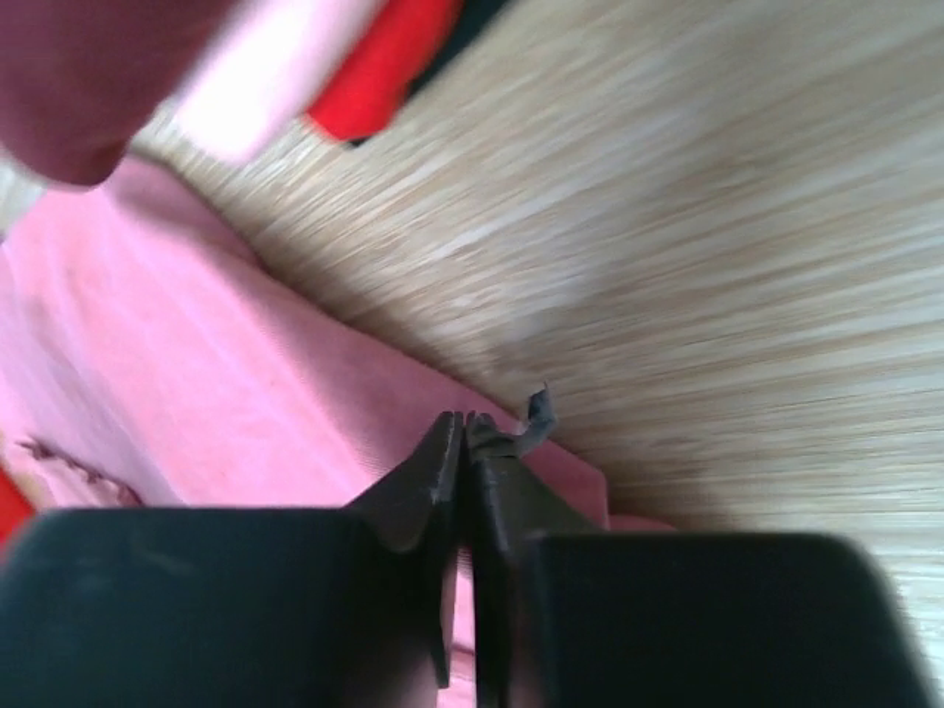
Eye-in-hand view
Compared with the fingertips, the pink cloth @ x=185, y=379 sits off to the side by 13 cm left.
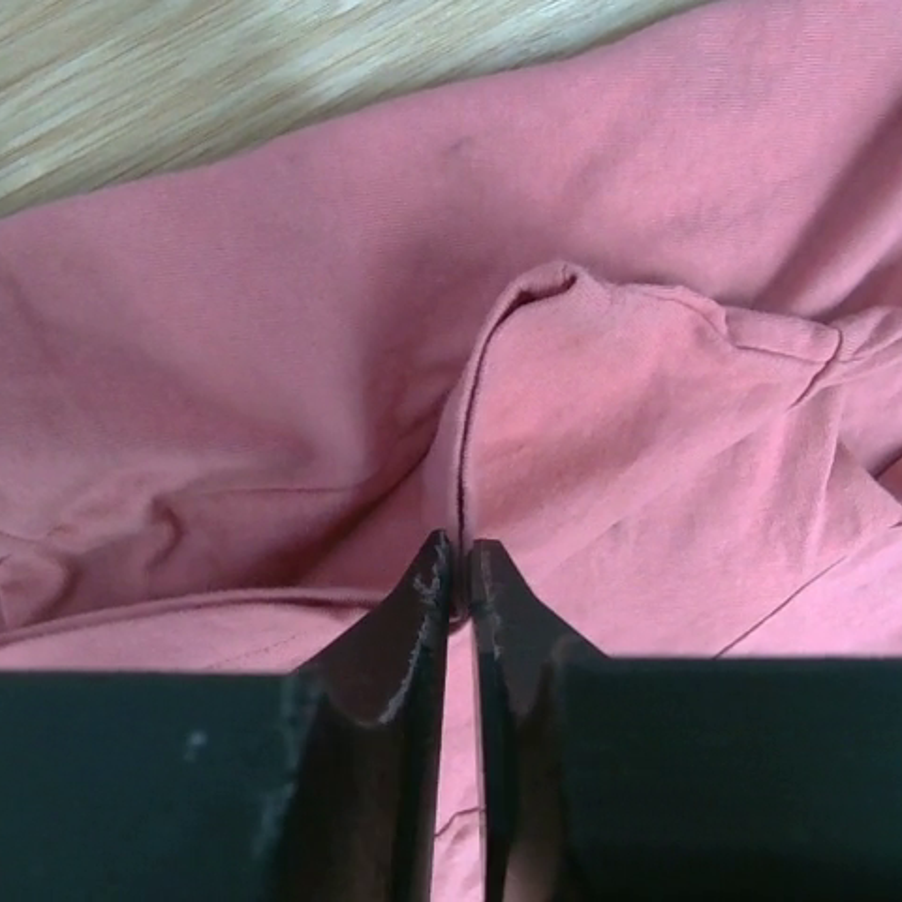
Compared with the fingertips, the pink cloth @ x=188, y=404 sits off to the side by 6 cm left.
